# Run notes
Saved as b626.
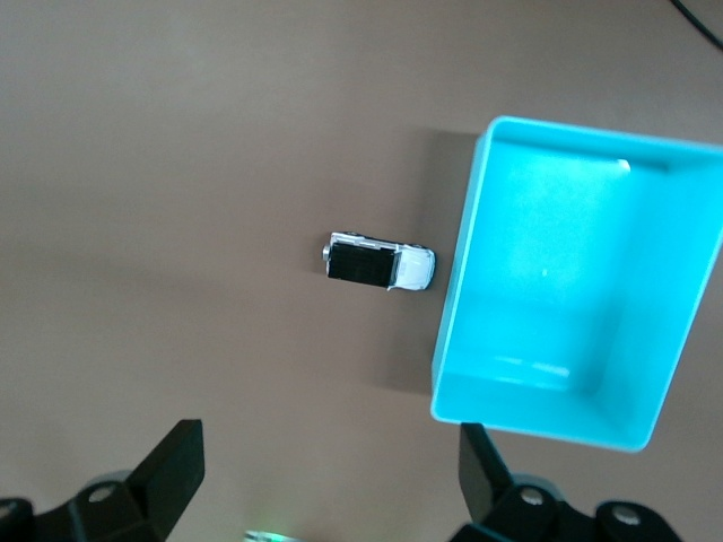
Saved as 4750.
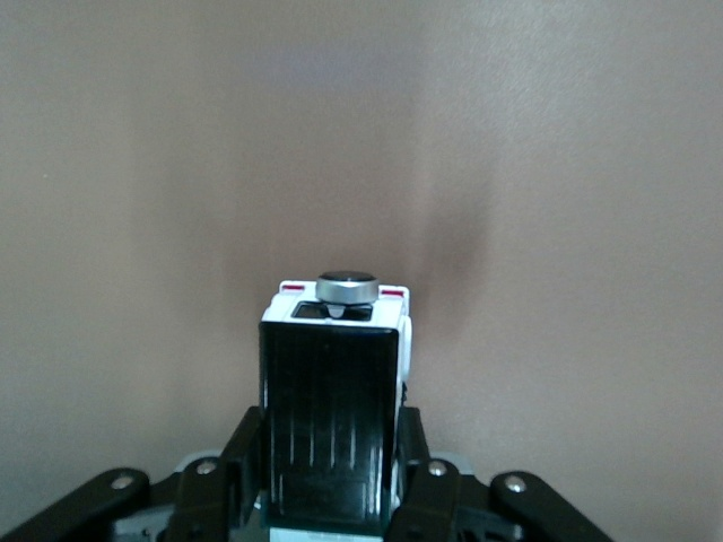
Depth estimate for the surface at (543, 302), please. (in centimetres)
Around 17.3 cm.

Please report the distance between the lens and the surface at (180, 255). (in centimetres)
Around 18.3 cm.

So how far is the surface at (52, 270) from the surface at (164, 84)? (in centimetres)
Around 9.5 cm.

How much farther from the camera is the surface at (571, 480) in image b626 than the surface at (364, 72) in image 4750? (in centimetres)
43.7 cm.

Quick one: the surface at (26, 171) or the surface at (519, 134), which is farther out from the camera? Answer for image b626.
The surface at (26, 171).

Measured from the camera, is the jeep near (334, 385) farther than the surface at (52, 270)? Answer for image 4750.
No.

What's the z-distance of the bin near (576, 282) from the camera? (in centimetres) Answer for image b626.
Around 53.5 cm.

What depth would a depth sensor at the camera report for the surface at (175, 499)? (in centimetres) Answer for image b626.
Around 12.7 cm.

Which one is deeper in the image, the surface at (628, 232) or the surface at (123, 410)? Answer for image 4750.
The surface at (123, 410).

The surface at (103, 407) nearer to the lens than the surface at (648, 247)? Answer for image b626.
No.

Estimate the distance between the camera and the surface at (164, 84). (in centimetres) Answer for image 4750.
Around 17.4 cm.

